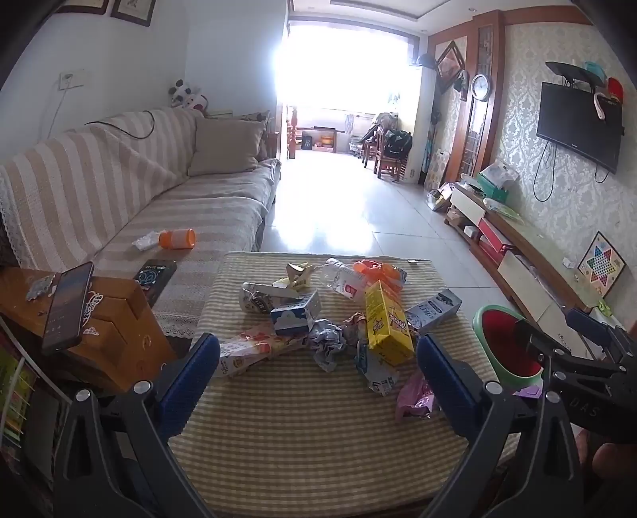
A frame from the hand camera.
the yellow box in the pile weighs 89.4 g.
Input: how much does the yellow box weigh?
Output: 89.4 g
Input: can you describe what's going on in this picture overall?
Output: it's a bright living room with a striped, fabric-covered sofa on the left and a tv mounted on a patterned wall on the right. in front is a table with a checked cloth and a messy pile of small boxes, wrappers and plastic packaging. dark gripper arms reach in from the bottom of the view.
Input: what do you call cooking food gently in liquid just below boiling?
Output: simmering
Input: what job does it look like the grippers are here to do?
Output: they seem to be there to clear up the pile of packaging and wrappers on the table.
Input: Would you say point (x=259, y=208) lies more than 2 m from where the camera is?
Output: no
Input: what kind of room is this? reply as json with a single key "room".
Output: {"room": "living room"}
